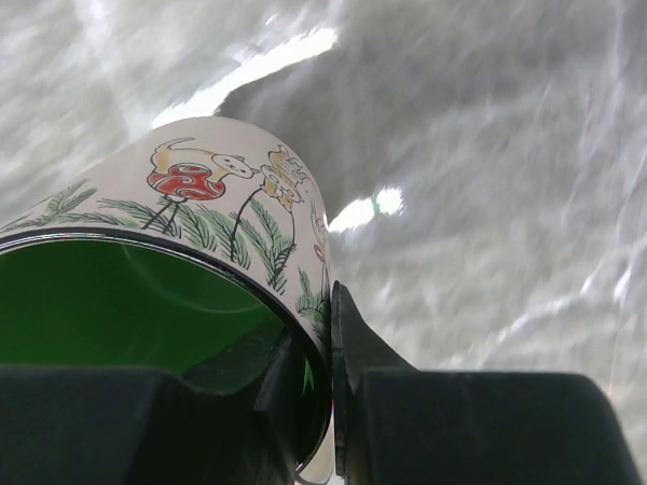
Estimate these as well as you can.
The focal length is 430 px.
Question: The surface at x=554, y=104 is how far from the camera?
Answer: 17.2 centimetres.

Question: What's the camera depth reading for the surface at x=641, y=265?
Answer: 19.9 centimetres.

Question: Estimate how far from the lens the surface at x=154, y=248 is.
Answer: 8.6 centimetres.

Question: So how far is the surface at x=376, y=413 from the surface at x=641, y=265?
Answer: 22.3 centimetres.

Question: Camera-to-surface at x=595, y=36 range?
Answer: 15.6 centimetres.

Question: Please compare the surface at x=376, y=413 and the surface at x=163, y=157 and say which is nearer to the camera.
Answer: The surface at x=376, y=413.

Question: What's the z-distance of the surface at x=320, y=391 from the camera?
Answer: 10.7 centimetres.

